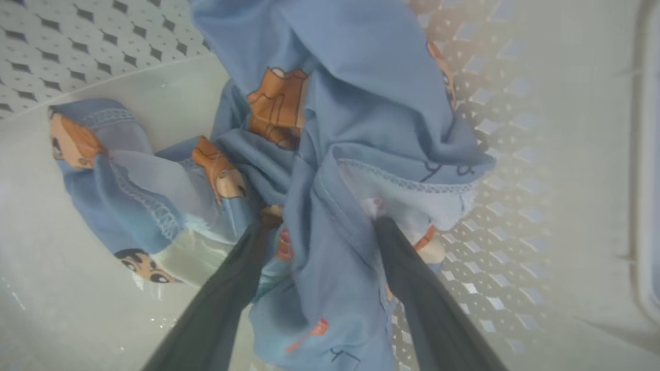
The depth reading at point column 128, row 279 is 7 inches.
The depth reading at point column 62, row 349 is 5 inches.
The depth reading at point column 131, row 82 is 5 inches.
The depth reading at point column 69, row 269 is 6 inches.
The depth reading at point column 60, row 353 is 5 inches.
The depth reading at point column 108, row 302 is 7 inches.
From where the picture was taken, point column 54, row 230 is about 6 inches away.
